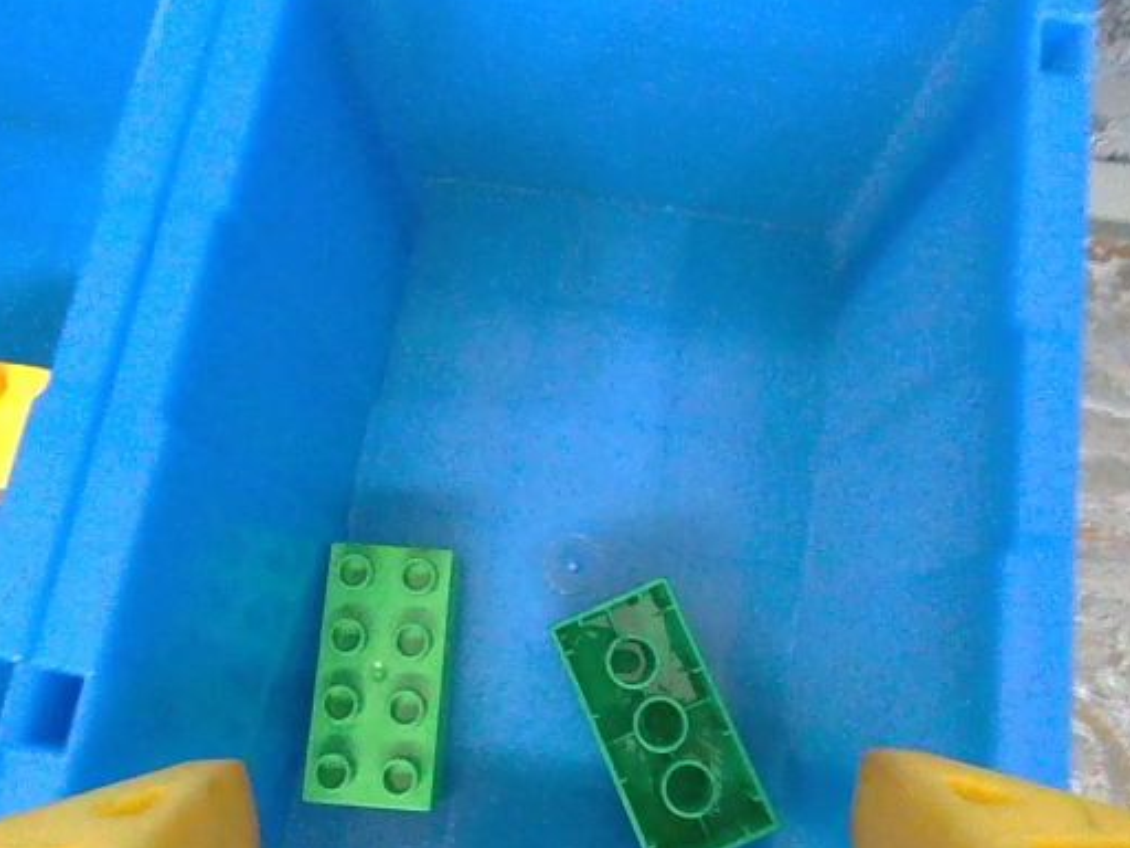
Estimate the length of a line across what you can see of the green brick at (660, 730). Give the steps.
Physical size: about 3.1 cm
Opposite edges: (605, 755), (722, 703)
Size in pixels = sqrt((722 - 605)^2 + (755 - 703)^2) = 128 px
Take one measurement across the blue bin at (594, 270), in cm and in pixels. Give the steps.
Physical size: about 16.3 cm
Opposite edges: (18, 469), (1075, 469)
Size in pixels = 1075 - 18 = 1057 px
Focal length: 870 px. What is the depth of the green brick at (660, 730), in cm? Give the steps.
Distance from the camera = focal length * physical size / size in pixels = 870 * 3.1 / 128 = 21.1 cm
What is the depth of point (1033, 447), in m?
0.131
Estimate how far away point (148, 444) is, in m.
0.134
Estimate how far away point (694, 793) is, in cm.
20.4
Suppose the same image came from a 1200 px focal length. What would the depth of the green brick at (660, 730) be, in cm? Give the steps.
Distance from the camera = focal length * physical size / size in pixels = 1200 * 3.1 / 128 = 29.1 cm
